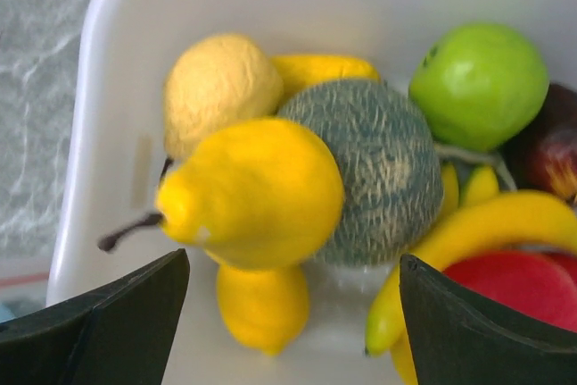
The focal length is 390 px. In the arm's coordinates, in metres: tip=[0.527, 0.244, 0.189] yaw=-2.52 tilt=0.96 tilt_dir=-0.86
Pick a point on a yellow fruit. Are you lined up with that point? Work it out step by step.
Yellow fruit: pixel (263, 297)
Where the gripper would land if lowered straight down: (297, 258)
Gap right in the picture ≈ -0.038 m
Gap up in the picture ≈ -0.029 m
Picture right, in the arm's axes = (cos(yaw), sin(yaw)) = (cos(-2.52), sin(-2.52)) = (-0.813, -0.582)
Picture up, in the arm's axes = (-sin(yaw), cos(yaw)) = (0.582, -0.813)
Move = gap right × picture right + gap up × picture up = -0.038 × (-0.813, -0.582) + (-0.029) × (0.582, -0.813) = (0.014, 0.046) m
New position = tip + move = (0.527, 0.244) + (0.014, 0.046) = (0.541, 0.290) m
Length of the move = √(0.014² + 0.046²) = 0.048 m
Lined up (within 0.02 m)? 0.048 ≥ 0.02, so no
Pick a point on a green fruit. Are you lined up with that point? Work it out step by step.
Green fruit: pixel (478, 86)
Where the gripper would land if lowered straight down: (297, 258)
Gap right in the picture ≈ 0.095 m
Gap up in the picture ≈ 0.095 m
Picture right, in the arm's axes = (cos(yaw), sin(yaw)) = (cos(-2.52), sin(-2.52)) = (-0.813, -0.582)
Picture up, in the arm's axes = (-sin(yaw), cos(yaw)) = (0.582, -0.813)
Move = gap right × picture right + gap up × picture up = 0.095 × (-0.813, -0.582) + 0.095 × (0.582, -0.813) = (-0.022, -0.133) m
New position = tip + move = (0.527, 0.244) + (-0.022, -0.133) = (0.505, 0.111) m
Length of the move = √((-0.022)² + (-0.133)²) = 0.135 m
Lined up (within 0.02 m)? 0.135 ≥ 0.02, so no
